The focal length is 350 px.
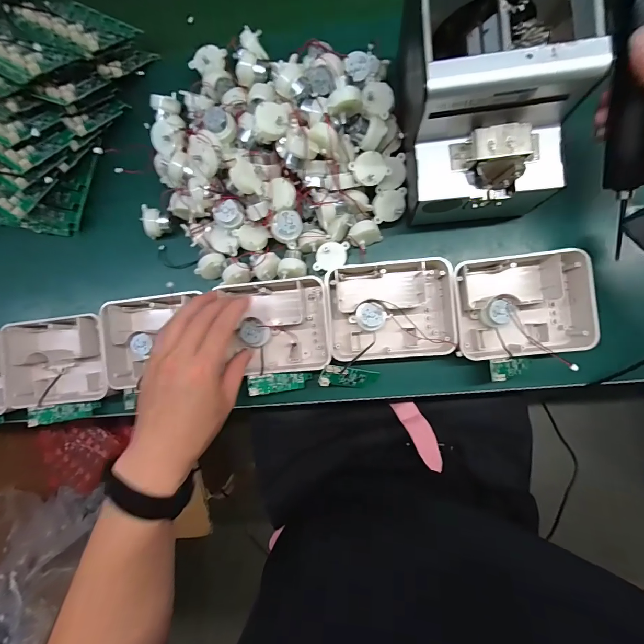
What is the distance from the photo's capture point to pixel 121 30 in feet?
1.333

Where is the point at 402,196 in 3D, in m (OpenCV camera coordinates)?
(0.086, -0.134, 0.373)

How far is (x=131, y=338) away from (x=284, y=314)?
0.171 m

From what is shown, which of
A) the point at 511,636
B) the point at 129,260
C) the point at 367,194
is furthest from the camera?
the point at 129,260

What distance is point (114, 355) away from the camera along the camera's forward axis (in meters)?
0.400

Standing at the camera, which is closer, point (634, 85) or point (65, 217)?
point (634, 85)

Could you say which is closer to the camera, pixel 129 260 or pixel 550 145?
pixel 550 145

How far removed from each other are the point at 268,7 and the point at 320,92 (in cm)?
41.3

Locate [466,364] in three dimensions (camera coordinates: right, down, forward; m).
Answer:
(0.158, 0.047, 0.384)

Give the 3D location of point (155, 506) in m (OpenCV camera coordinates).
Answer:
(-0.136, 0.150, 0.286)

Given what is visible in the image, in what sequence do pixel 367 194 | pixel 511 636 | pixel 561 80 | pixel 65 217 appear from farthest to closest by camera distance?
pixel 65 217, pixel 367 194, pixel 511 636, pixel 561 80

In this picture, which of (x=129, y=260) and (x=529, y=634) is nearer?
(x=529, y=634)

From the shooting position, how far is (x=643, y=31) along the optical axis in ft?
0.842

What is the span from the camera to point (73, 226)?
43.1 cm

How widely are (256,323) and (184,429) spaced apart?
5.11 inches

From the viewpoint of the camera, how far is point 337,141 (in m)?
0.344

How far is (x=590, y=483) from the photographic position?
1125 mm

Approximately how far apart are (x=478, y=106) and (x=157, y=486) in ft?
1.291

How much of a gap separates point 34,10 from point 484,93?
1.632 feet

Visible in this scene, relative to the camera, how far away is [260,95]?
1.189 feet

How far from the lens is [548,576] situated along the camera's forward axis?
0.282 m

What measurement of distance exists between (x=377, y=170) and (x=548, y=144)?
14.9 centimetres

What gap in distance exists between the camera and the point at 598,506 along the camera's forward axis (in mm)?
1108
